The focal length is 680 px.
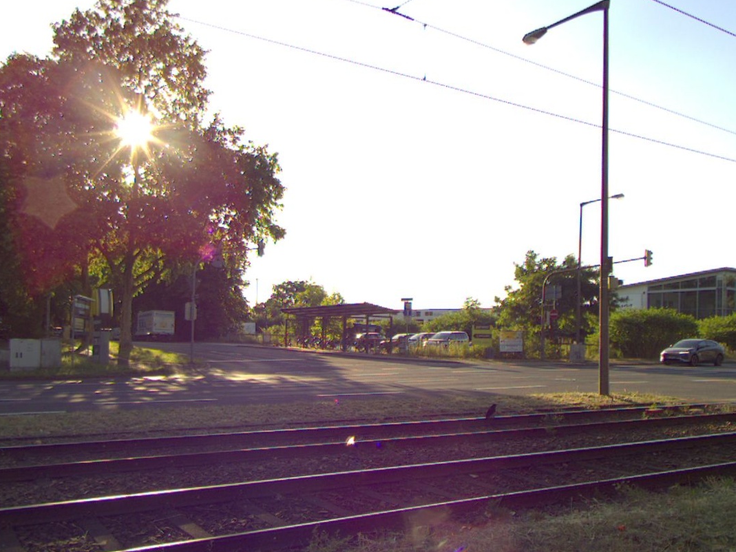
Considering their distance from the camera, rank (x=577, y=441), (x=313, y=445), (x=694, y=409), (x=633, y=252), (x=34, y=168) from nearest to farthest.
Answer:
(x=313, y=445)
(x=577, y=441)
(x=694, y=409)
(x=34, y=168)
(x=633, y=252)

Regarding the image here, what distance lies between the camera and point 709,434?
11117 mm

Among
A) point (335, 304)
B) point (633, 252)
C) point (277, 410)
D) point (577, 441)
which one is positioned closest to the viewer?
point (577, 441)

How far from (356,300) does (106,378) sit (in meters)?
29.5

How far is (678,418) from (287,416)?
25.5ft

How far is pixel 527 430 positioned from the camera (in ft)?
37.3

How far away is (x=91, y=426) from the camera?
9.53 m

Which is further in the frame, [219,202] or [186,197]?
[219,202]

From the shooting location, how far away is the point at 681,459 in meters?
9.17

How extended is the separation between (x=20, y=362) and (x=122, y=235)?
21.3 m

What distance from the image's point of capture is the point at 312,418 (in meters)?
11.6

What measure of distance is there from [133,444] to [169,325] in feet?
225

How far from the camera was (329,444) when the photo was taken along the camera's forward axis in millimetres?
9112

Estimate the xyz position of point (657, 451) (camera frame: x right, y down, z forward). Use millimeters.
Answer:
(3984, 2353, 9803)

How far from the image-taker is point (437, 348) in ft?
149

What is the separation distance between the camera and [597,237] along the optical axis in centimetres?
1845

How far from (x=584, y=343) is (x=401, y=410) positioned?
1562 inches

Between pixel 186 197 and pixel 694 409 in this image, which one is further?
pixel 186 197

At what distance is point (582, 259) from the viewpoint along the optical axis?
1934 inches

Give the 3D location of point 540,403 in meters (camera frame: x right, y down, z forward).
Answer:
(3.72, 2.69, 15.14)

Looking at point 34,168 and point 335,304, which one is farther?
point 335,304

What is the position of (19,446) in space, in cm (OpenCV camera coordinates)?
(-443, 207, 806)

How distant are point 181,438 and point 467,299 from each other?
204 ft
